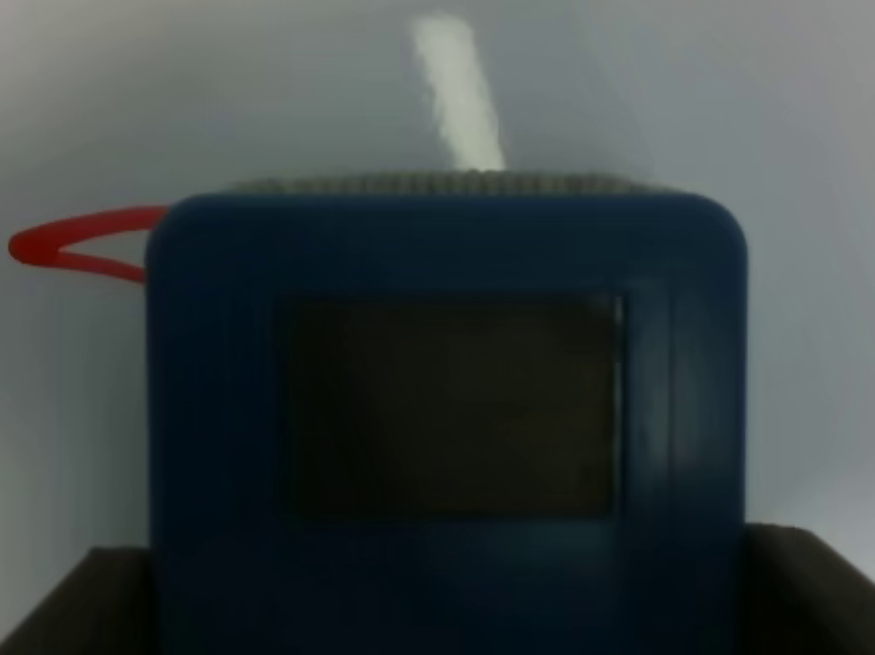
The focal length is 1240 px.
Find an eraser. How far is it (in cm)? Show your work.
Pixel: (445, 515)
Edge pixels: (151, 497), (742, 497)
Size in pixels = 742 - 151 = 591 px
Real size ≈ 5.3 cm
Distance = focal length × real size / size in pixels = 1240 × 5.3 / 591 = 11.1 cm
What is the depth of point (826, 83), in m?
0.147
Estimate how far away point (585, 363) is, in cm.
11.1
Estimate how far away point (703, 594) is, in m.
0.112
